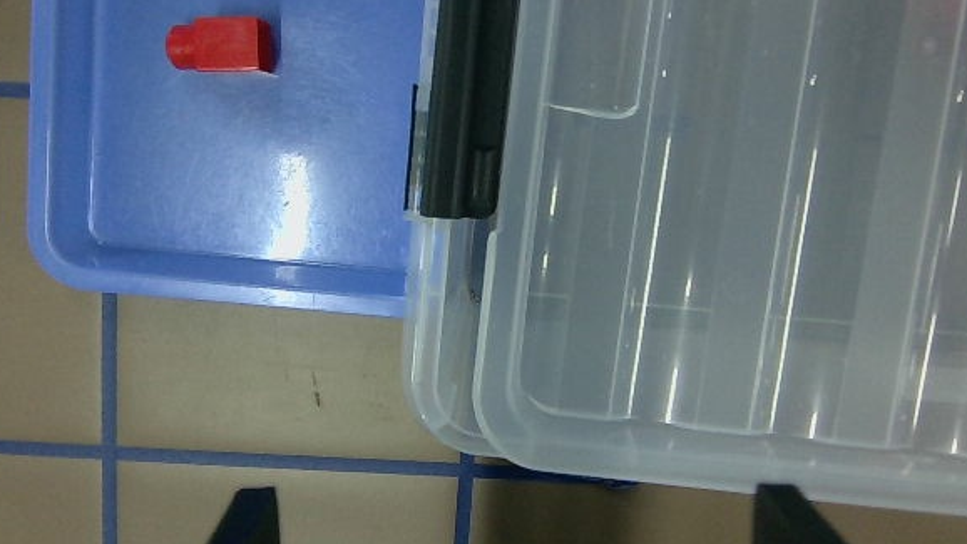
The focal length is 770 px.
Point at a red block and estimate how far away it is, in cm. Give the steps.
Pixel: (231, 42)
Endpoints: (166, 44), (275, 44)
Apparent size = 275 - 166 = 109 px
Actual size ≈ 6.3 cm
Depth = focal length × actual size / apparent size = 770 × 6.3 / 109 = 44.5 cm
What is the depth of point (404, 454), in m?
0.52
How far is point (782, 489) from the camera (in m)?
0.14
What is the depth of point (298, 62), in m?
0.48
